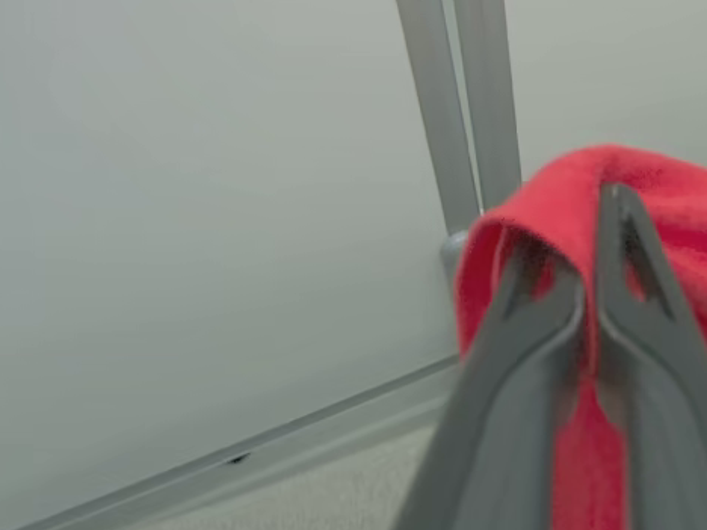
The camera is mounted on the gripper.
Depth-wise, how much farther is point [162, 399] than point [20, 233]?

around 127 mm

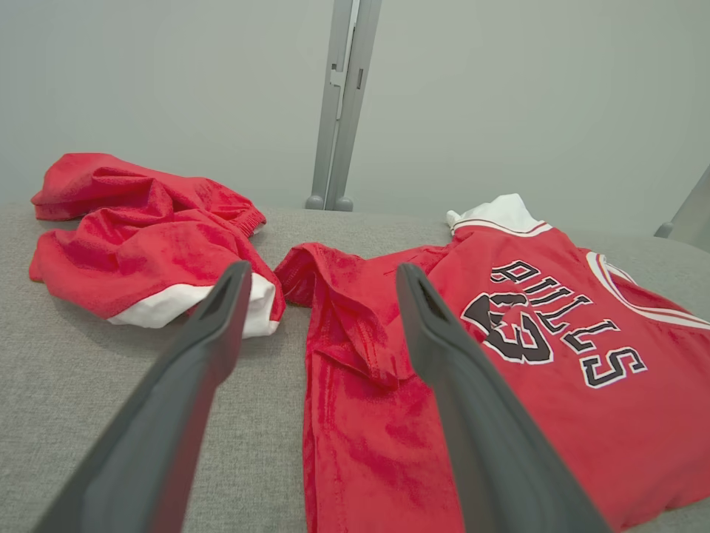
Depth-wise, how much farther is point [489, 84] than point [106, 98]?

around 150 mm

